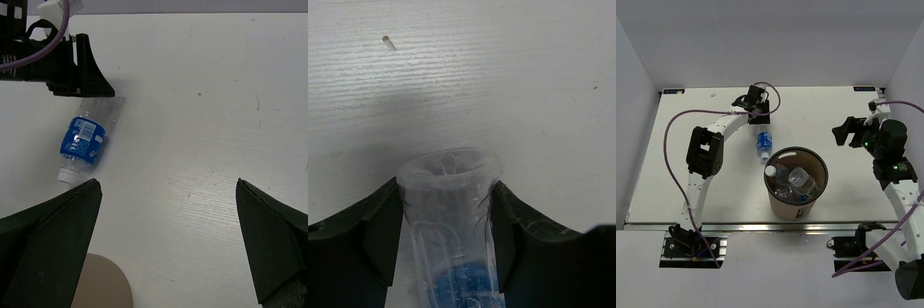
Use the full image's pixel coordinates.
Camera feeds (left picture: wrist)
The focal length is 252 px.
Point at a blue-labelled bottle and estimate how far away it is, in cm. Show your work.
Location: (83, 140)
Edges: (68, 129), (102, 145)
Size in the image = √((102 − 68)² + (145 − 129)²) = 38 px
True size ≈ 6.3 cm
Depth = focal length × true size / size in the image = 252 × 6.3 / 38 = 41.8 cm
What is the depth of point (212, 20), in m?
0.55
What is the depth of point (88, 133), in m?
0.43
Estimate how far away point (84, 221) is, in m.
0.12
